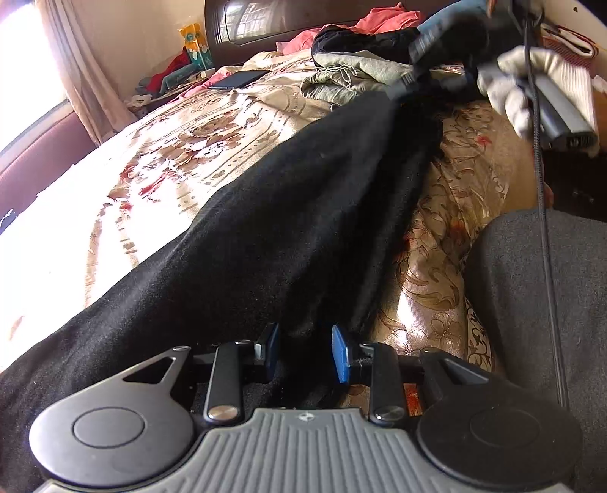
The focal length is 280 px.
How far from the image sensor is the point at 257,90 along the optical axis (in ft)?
1.90

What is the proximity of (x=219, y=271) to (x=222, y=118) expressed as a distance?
438 millimetres

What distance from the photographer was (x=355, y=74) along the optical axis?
0.34 meters

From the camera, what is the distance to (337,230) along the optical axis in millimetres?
178

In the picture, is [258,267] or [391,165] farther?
[391,165]

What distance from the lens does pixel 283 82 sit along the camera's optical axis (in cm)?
59.1

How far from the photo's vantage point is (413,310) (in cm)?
16.4

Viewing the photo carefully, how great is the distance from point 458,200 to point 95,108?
2.17 m

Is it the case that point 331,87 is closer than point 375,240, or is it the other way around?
point 375,240

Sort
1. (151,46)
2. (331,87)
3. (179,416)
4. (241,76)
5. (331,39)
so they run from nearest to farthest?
1. (179,416)
2. (331,87)
3. (331,39)
4. (241,76)
5. (151,46)

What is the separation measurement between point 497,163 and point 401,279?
224 millimetres

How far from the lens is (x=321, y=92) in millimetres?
388

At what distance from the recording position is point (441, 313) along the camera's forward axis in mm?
161

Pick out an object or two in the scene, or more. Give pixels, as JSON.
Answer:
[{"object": "bedspread", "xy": [57, 235]}]

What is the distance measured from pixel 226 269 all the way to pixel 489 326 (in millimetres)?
181

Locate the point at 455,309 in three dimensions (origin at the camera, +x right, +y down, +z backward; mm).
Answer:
(96, 30, -163)

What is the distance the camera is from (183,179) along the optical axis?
1.101 feet

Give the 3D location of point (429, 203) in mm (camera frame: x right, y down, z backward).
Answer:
(107, -51, -225)
